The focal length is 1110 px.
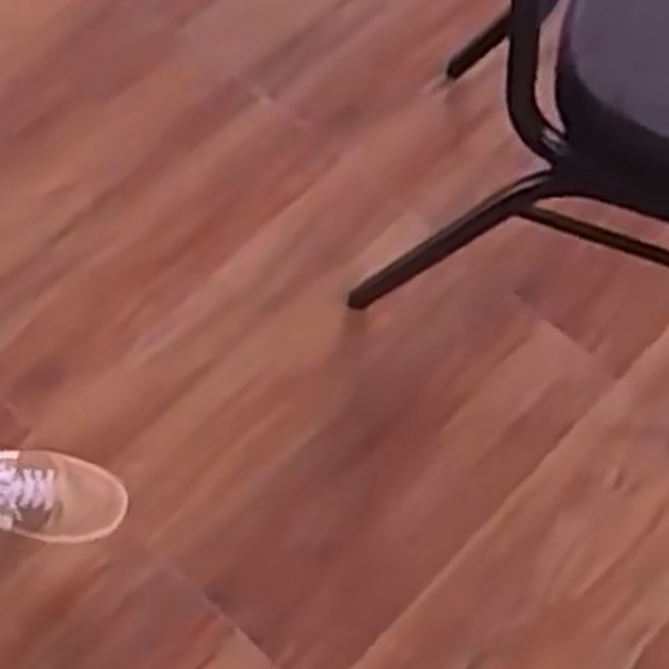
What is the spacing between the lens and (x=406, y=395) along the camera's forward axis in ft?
4.986

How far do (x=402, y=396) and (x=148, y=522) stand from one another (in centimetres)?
38.8

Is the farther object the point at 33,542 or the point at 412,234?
the point at 412,234

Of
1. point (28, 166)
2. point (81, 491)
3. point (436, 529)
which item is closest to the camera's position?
point (81, 491)

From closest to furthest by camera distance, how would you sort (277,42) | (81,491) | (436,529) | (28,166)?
(81,491) → (436,529) → (28,166) → (277,42)

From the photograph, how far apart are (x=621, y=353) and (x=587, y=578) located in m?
0.299

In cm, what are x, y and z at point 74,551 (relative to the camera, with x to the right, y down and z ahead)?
(-31.4, 26.4, 131.1)

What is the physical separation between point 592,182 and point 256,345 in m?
0.500

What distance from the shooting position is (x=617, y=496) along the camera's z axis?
58.72 inches

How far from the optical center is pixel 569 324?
1.558 m

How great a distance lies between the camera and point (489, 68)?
1.705m

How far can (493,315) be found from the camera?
5.146ft

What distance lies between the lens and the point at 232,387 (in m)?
1.477

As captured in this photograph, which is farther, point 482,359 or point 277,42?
point 277,42

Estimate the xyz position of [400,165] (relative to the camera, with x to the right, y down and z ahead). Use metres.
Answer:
(0.090, -0.239, 1.651)

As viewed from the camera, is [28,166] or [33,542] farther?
[28,166]

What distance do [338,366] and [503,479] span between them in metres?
0.259

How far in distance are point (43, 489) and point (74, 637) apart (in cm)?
19.2

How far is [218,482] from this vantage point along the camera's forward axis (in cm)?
139.8

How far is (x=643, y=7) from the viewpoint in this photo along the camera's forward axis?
134.8 cm

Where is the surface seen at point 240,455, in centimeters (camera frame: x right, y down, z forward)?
(-12.1, 15.5, 142.8)

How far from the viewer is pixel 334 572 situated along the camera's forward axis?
1368 millimetres

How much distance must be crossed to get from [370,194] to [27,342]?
0.533 metres
